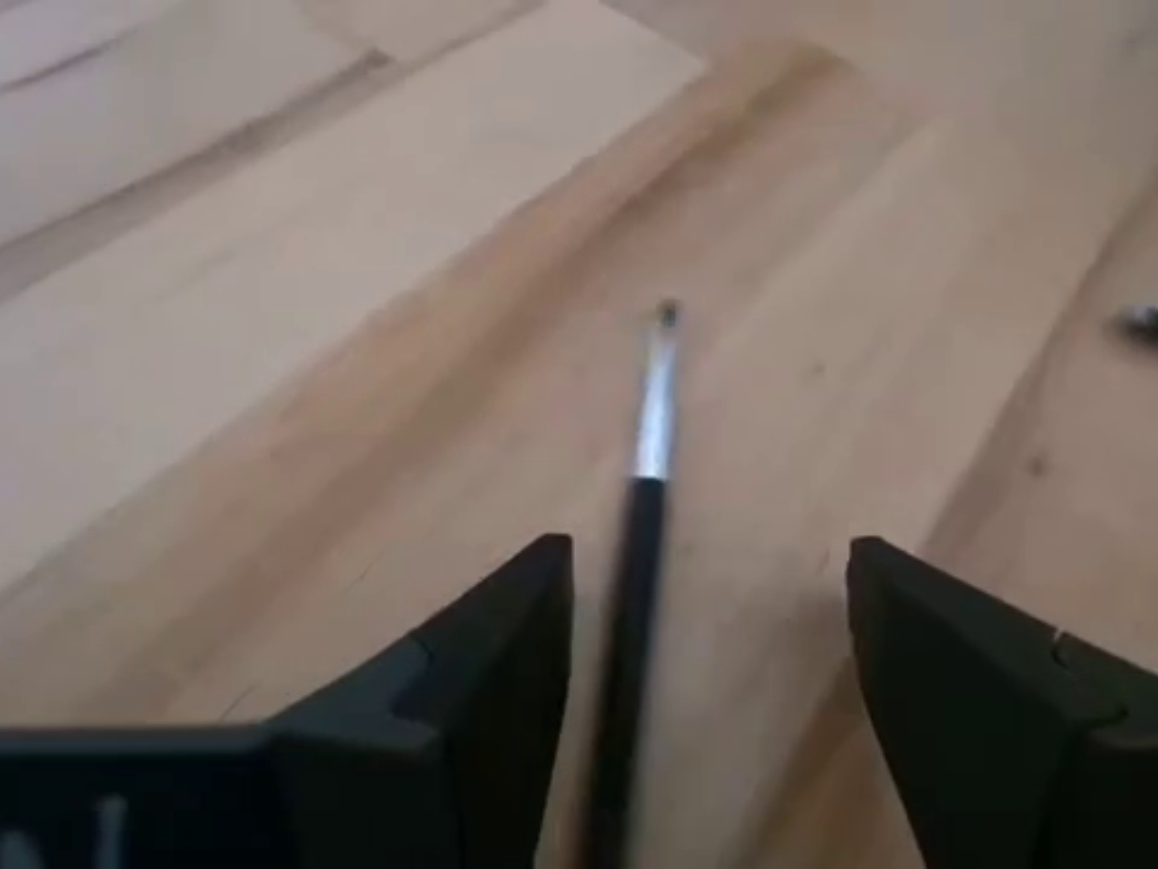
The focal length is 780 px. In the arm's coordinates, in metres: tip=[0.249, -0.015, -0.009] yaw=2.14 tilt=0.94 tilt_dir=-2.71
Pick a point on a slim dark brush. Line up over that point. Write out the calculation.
Slim dark brush: pixel (642, 486)
Spot straight below the gripper: (704, 595)
Offset right in the image ≈ -0.009 m
Offset up in the image ≈ 0.018 m
Image right, in the arm's axes = (cos(yaw), sin(yaw)) = (cos(2.14), sin(2.14)) = (-0.539, 0.842)
Image up, in the arm's axes = (-sin(yaw), cos(yaw)) = (-0.842, -0.539)
Move = offset right × image right + offset up × image up = -0.009 × (-0.539, 0.842) + 0.018 × (-0.842, -0.539) = (-0.010, -0.017) m
New position = tip + move = (0.249, -0.015) + (-0.010, -0.017) = (0.239, -0.032) m
Length of the move = √((-0.010)² + (-0.017)²) = 0.01972 m
Lined up to begin with (within 0.02 m)? 0.01972 < 0.02, so yes
